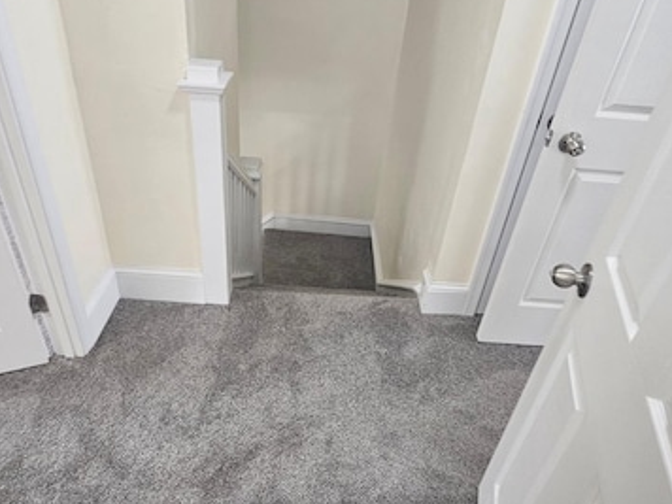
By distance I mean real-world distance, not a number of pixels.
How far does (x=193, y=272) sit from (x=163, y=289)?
15cm

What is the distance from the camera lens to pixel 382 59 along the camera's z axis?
3670mm

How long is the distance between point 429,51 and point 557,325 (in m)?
1.92

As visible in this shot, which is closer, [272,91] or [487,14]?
[487,14]

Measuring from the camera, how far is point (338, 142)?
409cm

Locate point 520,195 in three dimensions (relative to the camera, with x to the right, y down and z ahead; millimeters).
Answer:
(668, -211, 1789)

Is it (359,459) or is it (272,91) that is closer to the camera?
(359,459)

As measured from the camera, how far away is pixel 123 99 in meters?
1.56

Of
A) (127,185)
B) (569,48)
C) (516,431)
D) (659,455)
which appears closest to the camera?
(659,455)

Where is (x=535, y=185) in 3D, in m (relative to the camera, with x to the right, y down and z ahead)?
(0.67, -0.23, 1.65)

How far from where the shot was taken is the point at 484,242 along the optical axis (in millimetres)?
1927

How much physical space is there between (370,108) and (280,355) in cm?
262

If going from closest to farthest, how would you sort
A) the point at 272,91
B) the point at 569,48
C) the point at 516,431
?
the point at 516,431 < the point at 569,48 < the point at 272,91

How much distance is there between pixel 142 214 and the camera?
72.1 inches

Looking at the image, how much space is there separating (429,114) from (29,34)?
1.80 m

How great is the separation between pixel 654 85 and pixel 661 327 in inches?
42.4

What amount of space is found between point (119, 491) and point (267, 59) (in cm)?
314

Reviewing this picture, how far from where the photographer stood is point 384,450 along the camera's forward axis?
5.23ft

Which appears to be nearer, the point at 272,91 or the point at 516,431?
the point at 516,431

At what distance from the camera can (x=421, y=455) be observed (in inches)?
62.6

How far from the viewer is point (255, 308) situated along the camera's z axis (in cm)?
206

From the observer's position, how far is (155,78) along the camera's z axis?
1519 millimetres

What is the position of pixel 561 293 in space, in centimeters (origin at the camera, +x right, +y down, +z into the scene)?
(86, 15, 191)
